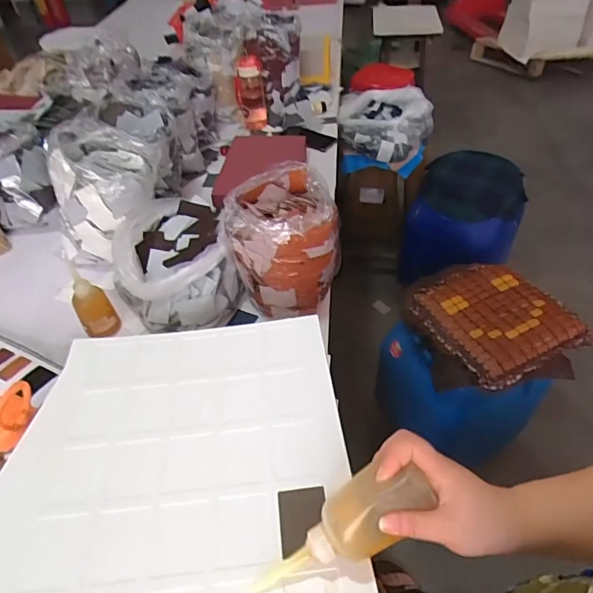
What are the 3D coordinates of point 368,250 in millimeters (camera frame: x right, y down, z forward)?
(310, -199, 1971)

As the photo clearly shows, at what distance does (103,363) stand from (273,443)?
270mm

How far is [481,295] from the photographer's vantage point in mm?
1072

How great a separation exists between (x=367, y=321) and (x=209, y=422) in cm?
129.8

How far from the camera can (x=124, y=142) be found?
993 mm

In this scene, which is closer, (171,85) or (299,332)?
(299,332)

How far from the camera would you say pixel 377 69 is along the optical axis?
2364 millimetres

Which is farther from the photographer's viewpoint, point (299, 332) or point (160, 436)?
point (299, 332)

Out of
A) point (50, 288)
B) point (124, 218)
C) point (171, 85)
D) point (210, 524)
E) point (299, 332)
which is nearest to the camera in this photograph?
point (210, 524)

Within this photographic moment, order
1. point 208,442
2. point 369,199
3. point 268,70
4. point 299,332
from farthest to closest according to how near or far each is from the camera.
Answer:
point 369,199 > point 268,70 > point 299,332 > point 208,442

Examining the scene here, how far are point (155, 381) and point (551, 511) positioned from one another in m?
0.463

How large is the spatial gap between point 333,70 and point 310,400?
1.554m

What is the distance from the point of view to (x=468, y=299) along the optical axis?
3.493ft

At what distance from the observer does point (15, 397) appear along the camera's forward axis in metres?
0.592

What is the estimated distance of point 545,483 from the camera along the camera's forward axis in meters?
0.391

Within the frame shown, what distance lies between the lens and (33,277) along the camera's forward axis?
1.040 metres

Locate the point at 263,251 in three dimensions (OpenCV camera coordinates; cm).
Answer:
(-5.6, -7.6, 77.9)

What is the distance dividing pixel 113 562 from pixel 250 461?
15.8 centimetres

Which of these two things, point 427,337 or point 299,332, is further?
point 427,337

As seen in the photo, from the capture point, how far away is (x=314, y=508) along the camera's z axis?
45.9cm

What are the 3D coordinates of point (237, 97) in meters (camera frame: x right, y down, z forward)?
(-0.186, -0.623, 1.436)

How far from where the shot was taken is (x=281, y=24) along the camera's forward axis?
4.638 ft

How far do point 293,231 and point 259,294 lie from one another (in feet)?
0.547
